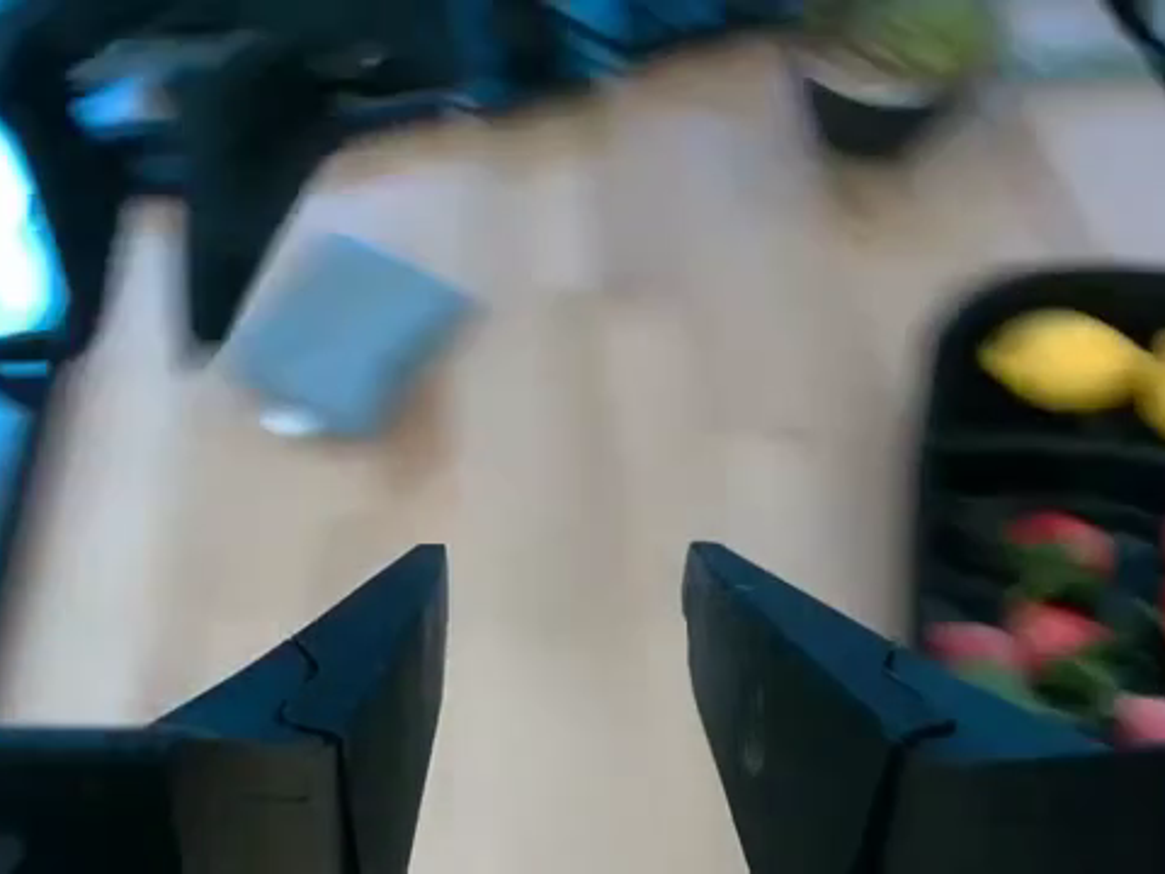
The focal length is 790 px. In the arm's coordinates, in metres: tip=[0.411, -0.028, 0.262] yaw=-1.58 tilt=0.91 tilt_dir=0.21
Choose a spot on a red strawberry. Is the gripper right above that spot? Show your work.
Red strawberry: at (1154, 719)
Going straight down, the gripper lands at: (693, 803)
Offset right in the picture ≈ 0.166 m
Offset up in the picture ≈ 0.019 m
Picture right, in the arm's axes = (cos(yaw), sin(yaw)) = (cos(-1.58), sin(-1.58)) = (-0.009, -1.000)
Picture up, in the arm's axes = (-sin(yaw), cos(yaw)) = (1.000, -0.009)
Move = offset right * picture right + offset up * picture up = 0.166 * (-0.009, -1.000) + 0.019 * (1.000, -0.009) = (0.018, -0.166) m
New position = tip + move = (0.411, -0.028) + (0.018, -0.166) = (0.429, -0.194) m
Distance to move = sqrt(0.018^2 + (-0.166)^2) = 0.167 m
Lined up (within 0.02 m)? 0.167 >= 0.02, so no
